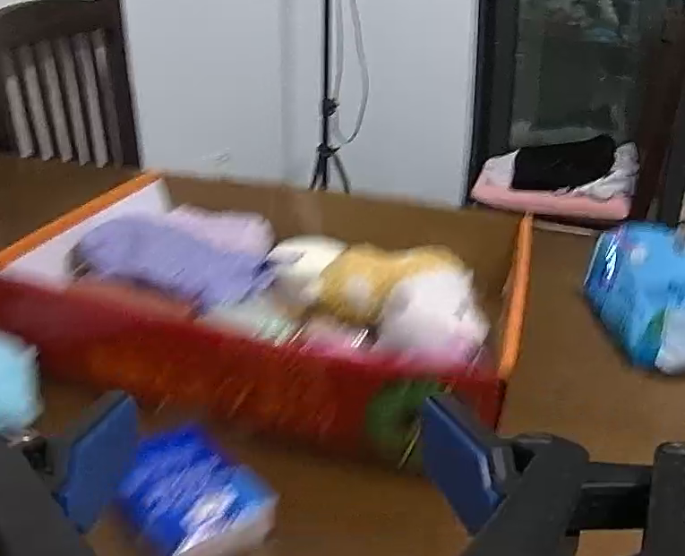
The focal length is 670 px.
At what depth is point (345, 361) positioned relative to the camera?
1.054 feet

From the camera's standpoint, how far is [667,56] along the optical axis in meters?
1.474

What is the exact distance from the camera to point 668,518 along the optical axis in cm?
7.1

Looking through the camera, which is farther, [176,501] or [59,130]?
[59,130]

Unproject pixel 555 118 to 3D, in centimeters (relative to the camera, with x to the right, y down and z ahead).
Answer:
(66.7, -48.5, 195.1)

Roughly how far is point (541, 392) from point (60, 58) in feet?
3.311

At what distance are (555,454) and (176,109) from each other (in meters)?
1.551

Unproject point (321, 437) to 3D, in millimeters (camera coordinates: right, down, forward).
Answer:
(-10, 85, 347)

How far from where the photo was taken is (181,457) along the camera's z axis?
0.307m

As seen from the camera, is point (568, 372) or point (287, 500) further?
point (568, 372)

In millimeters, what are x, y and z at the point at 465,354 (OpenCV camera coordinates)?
(69, 43, 367)

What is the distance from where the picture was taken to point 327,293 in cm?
44.5

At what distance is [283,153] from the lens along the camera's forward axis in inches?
82.66

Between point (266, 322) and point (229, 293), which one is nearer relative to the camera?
point (266, 322)

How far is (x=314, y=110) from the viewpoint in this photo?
6.605ft

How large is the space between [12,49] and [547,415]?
0.955 meters

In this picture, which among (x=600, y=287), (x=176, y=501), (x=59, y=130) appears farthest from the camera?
(x=59, y=130)

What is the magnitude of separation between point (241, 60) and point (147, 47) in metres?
0.438

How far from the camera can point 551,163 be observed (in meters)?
1.623

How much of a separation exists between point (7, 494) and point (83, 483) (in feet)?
0.069

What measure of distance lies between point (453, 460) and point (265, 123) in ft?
6.351

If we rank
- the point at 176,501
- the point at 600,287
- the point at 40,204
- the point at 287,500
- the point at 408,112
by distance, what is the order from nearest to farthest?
the point at 176,501 < the point at 287,500 < the point at 600,287 < the point at 40,204 < the point at 408,112

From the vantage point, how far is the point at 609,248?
498 mm
